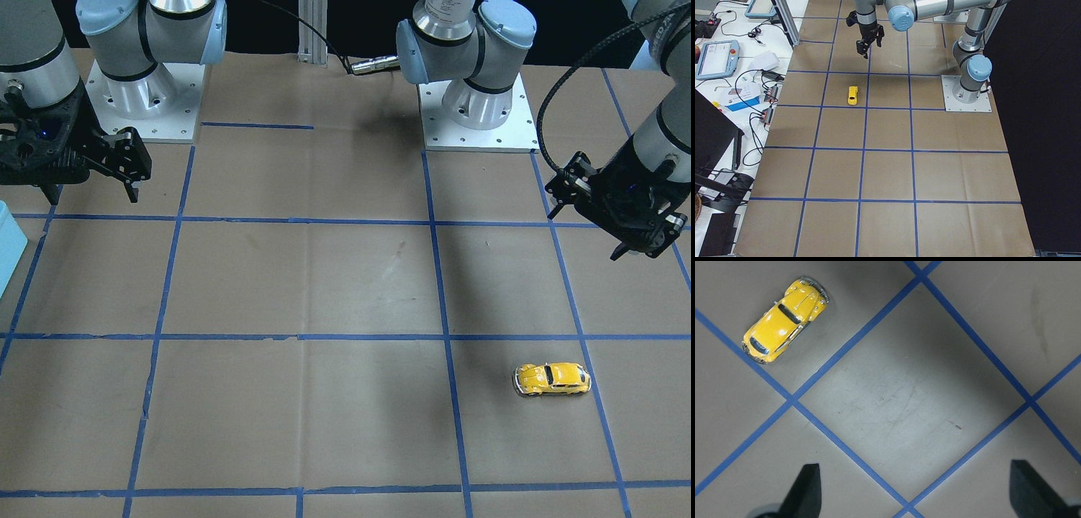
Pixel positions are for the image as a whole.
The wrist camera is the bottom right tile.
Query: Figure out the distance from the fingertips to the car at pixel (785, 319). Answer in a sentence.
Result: Right now, the car at pixel (785, 319) is 262 millimetres from the gripper tips.
